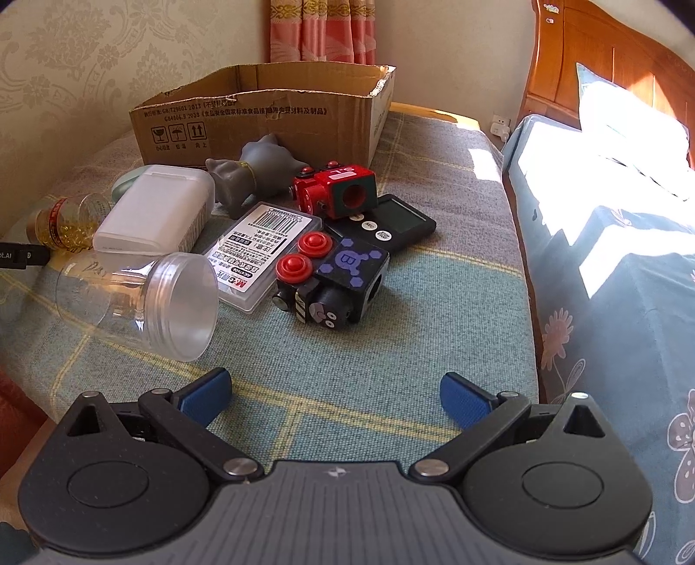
A straight line from the black toy block at pixel column 335, row 278 to the spot at column 250, row 213 would be eleven centimetres long.
The distance between the lens and the red toy block at pixel column 337, row 191 is twenty-one centimetres.
The extra depth of the open cardboard box at pixel column 269, row 117 over the black toy block at pixel column 335, row 278 is eight centimetres.
Seen from the camera, the grey figurine at pixel column 252, row 174 lies further off than the spot at column 83, row 373 by about eight centimetres.
From the lens, the spot at column 421, row 67 is about one hundred twelve centimetres away.
The range from the camera to the barcode card case at pixel column 265, row 252 is twenty centimetres.
Looking through the camera, the spot at column 486, row 134 is about one hundred twenty-eight centimetres away.
The z-distance from the camera to the black timer at pixel column 391, row 224 is twenty-two centimetres.
